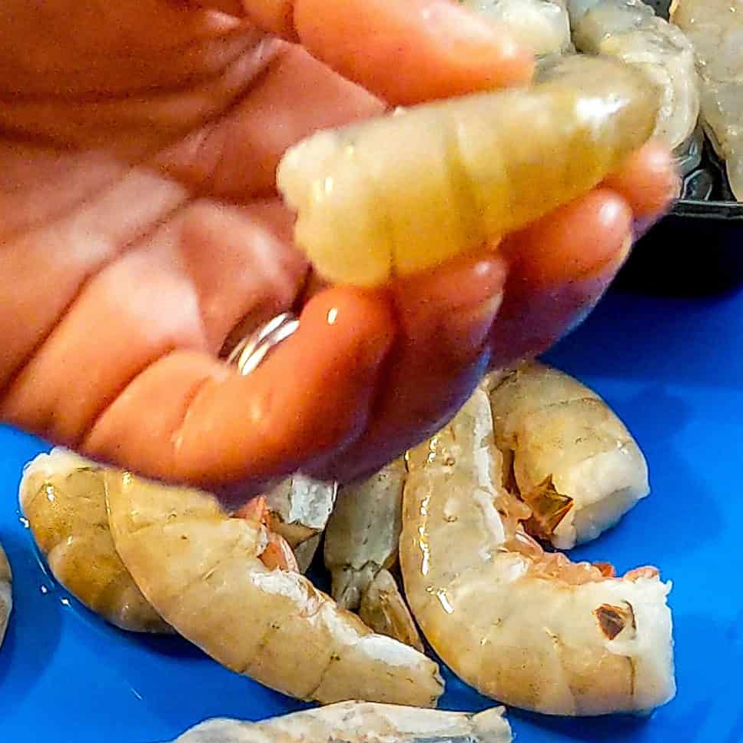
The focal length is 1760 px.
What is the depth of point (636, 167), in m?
0.231
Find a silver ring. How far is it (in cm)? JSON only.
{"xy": [262, 342], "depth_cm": 29.5}
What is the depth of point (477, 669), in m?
0.389
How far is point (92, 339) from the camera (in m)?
0.288
